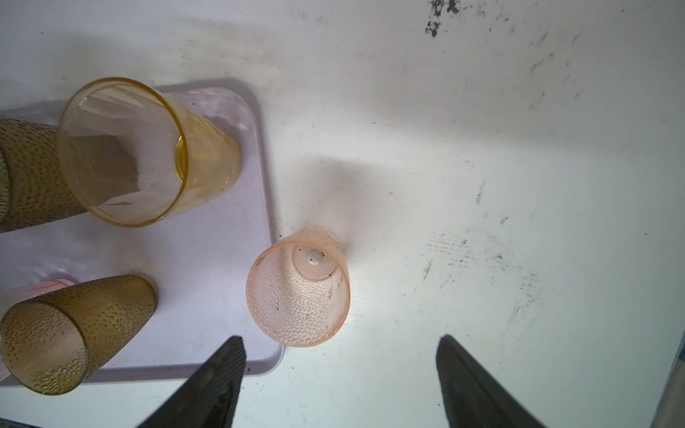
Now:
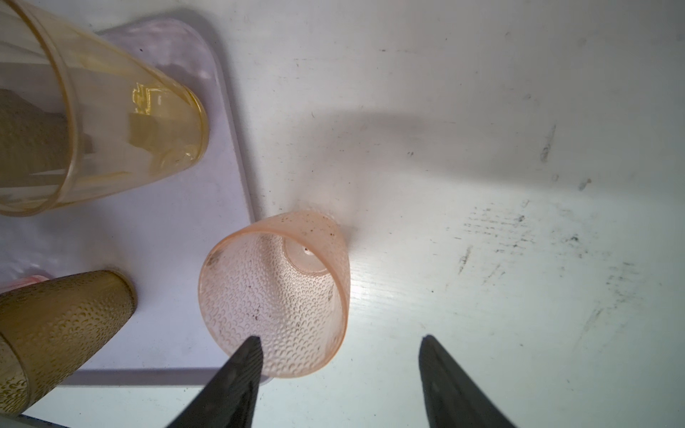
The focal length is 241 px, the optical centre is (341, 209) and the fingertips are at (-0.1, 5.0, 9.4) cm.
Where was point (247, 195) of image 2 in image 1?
[268, 217]
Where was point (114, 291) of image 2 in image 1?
[143, 293]
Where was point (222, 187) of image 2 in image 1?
[247, 210]
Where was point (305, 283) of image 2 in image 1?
[309, 286]
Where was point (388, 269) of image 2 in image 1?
[372, 277]
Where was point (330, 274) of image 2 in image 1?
[333, 277]
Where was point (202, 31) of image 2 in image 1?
[246, 97]
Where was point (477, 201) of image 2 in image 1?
[435, 228]
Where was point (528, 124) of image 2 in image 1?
[467, 178]
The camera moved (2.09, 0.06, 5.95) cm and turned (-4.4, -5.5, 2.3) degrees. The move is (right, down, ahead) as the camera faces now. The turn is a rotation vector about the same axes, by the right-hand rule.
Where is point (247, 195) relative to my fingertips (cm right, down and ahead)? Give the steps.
Same point in image 1: (268, 217)
Lens distortion: small
With the camera's turn undone = (268, 217) rotated by (4.4, 5.5, -2.3) degrees = (293, 201)
Parallax in x = 293 - 247 = 46 px
Pixels from centre = 293 - 341 = -48 px
Depth = (focal length × move right - pixels from centre × move ahead) / parallax = (241 × 2.09 - (-48) × 5.95) / 46 = (503.69 - (-285.6)) / 46 = 789.29 / 46 = 17.2 cm
Right of the camera = (x - centre x) × depth / focal length = (247 - 341) × 17.2 / 241 = -6.7 cm
Down from the camera = (y - centre y) × depth / focal length = (195 - 209) × 17.2 / 241 = -1.0 cm
Offset = (right, down, depth) - fingertips = (-6.7, -1.0, 17.2) - (-0.1, 5.0, 9.4) = (-6.6, -6.0, 7.8) cm
Would the fingertips close on that exact spot? no
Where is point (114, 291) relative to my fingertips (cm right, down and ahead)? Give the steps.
Same point in image 1: (143, 293)
Lens distortion: small
With the camera's turn undone = (143, 293) rotated by (4.4, 5.5, -2.3) degrees = (186, 275)
Parallax in x = 186 - 114 = 72 px
Pixels from centre = 186 - 341 = -155 px
Depth = (focal length × move right - pixels from centre × move ahead) / parallax = (241 × 2.09 - (-155) × 5.95) / 72 = (503.69 - (-922.25)) / 72 = 1425.94 / 72 = 19.8 cm
Right of the camera ≈ -18.7 cm
Down from the camera ≈ 6.4 cm
Offset = (right, down, depth) - fingertips = (-18.7, 6.4, 19.8) - (-0.1, 5.0, 9.4) = (-18.6, 1.4, 10.4) cm
Would the fingertips close on that exact spot? no
